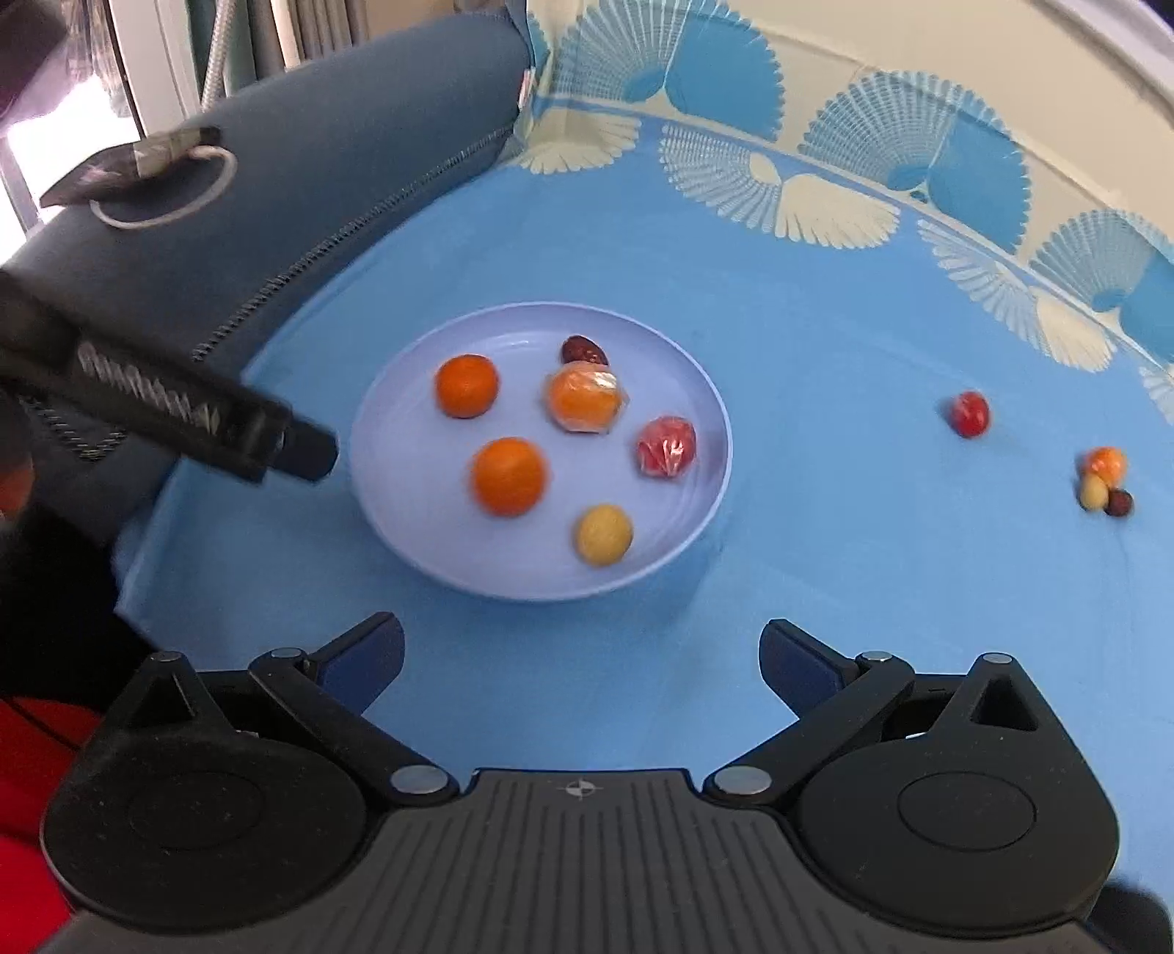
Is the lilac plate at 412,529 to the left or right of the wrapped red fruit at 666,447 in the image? Left
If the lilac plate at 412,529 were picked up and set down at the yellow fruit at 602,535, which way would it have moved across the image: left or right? Right
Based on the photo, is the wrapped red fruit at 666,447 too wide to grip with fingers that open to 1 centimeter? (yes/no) Yes
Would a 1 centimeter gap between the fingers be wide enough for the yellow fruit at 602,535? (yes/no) No
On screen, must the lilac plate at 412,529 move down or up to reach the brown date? Up
